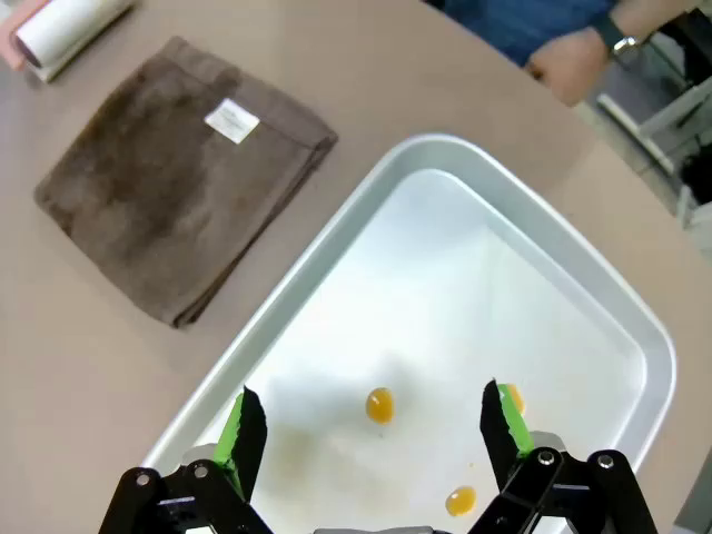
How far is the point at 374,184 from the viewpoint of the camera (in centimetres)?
24.3

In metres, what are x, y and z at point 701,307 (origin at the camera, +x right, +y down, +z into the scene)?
(0.342, 0.032, 0.296)

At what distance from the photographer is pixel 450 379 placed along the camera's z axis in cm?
25.2

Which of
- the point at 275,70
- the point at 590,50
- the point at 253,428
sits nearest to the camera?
the point at 253,428

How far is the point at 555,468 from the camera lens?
8.4 centimetres

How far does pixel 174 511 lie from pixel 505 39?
50.3 centimetres

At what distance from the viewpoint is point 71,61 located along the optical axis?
0.839ft

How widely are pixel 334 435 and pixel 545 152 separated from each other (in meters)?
0.264

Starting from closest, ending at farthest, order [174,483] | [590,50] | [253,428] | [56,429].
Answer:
1. [174,483]
2. [253,428]
3. [56,429]
4. [590,50]

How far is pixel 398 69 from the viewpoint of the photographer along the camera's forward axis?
0.288 metres

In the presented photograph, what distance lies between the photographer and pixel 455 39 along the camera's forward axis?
302 mm

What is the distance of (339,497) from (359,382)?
77 millimetres

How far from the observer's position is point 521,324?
265 mm

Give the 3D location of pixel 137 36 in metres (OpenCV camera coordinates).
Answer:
(-0.186, -0.203, 0.267)

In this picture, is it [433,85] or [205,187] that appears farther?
[433,85]

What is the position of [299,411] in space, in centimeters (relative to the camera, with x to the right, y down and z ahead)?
(-3.4, 8.2, 23.6)

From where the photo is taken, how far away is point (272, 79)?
273 millimetres

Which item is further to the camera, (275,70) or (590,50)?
(590,50)

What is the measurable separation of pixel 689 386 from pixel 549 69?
0.362 metres

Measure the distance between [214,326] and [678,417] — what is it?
39.9 cm

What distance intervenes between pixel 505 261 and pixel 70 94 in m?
0.368

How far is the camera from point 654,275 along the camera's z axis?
0.291 metres

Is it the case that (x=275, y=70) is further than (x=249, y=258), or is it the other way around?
(x=275, y=70)
